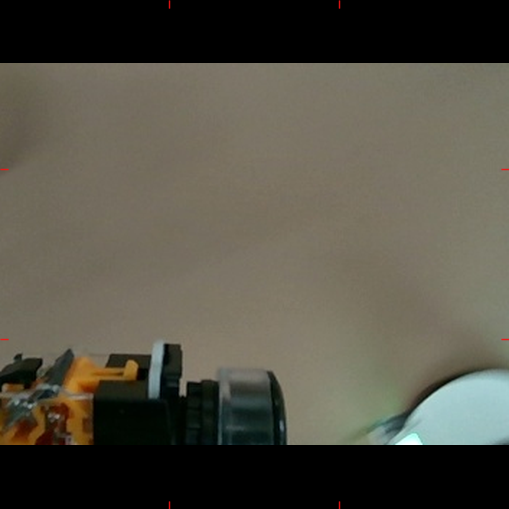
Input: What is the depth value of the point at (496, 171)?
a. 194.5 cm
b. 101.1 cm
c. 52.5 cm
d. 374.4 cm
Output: c. 52.5 cm
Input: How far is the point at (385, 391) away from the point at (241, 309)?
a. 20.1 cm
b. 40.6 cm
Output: a. 20.1 cm
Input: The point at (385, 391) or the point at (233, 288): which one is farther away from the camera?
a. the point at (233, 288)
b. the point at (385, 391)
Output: b. the point at (385, 391)
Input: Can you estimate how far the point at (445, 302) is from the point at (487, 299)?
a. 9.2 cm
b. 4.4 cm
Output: b. 4.4 cm
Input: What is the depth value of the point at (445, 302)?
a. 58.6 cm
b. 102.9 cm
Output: a. 58.6 cm
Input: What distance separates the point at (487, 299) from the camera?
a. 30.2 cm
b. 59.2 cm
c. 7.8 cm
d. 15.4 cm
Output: b. 59.2 cm
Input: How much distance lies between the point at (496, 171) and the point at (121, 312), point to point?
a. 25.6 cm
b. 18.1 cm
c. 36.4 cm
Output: c. 36.4 cm
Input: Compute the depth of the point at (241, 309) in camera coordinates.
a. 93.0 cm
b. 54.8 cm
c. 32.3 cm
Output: b. 54.8 cm
